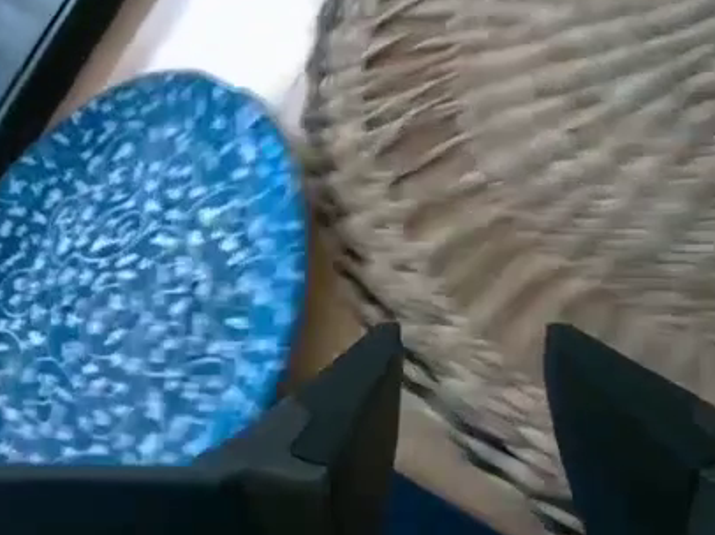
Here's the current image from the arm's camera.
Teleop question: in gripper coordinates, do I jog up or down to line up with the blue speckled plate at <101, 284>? For pointing at the blue speckled plate at <101, 284>, the required vertical shift in the end effector's frame is down.
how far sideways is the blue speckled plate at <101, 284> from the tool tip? I'd say 15.6 centimeters to the left.
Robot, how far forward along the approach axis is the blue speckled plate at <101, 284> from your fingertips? The blue speckled plate at <101, 284> is 14.0 centimeters ahead.
